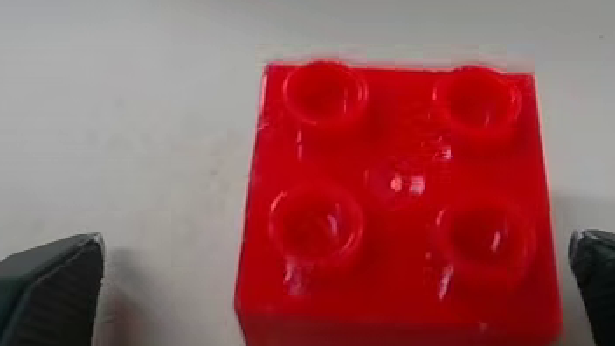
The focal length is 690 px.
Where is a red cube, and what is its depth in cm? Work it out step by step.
Pixel: (397, 262)
Edge pixels: (244, 230), (553, 244)
Span in pixels = √((553 − 244)² + (244 − 230)²) = 309 px
Actual span ≈ 3.4 cm
Depth = focal length × actual span ÷ span in pixels = 690 × 3.4 ÷ 309 = 7.6 cm
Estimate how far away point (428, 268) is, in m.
0.075
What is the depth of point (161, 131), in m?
0.122
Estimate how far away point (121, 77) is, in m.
0.128
